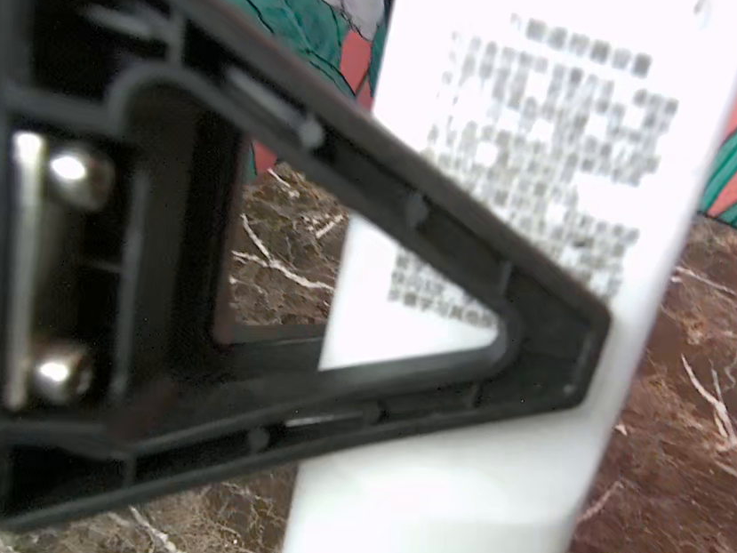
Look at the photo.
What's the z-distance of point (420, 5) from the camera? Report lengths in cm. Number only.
8.2

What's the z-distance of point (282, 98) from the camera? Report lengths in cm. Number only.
7.1

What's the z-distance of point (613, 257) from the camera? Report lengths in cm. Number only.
8.4

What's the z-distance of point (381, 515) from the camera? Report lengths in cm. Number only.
9.3

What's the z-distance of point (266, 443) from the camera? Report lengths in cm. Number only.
7.8

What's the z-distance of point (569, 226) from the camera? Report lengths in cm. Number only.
8.4

